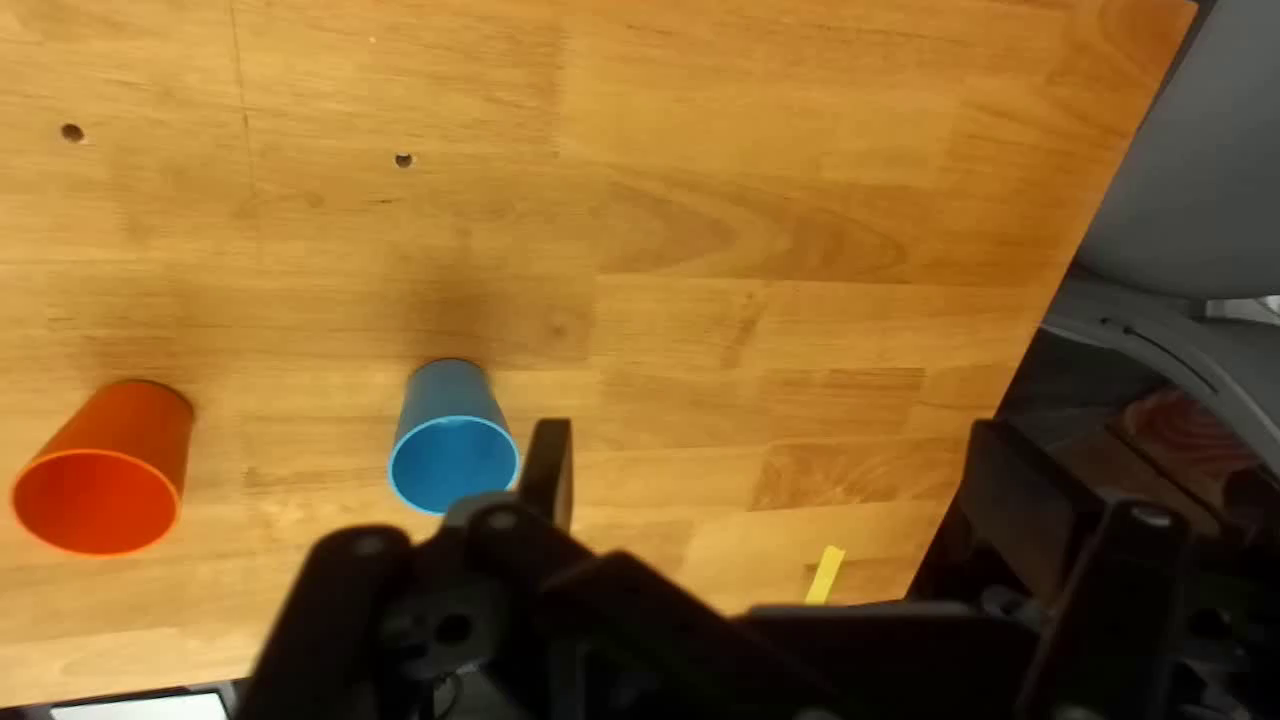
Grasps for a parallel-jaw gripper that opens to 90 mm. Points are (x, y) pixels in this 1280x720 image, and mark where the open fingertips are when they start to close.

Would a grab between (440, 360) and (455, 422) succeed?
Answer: Yes

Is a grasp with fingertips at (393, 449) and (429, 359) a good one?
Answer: No

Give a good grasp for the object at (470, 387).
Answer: [[375, 414], [518, 396]]

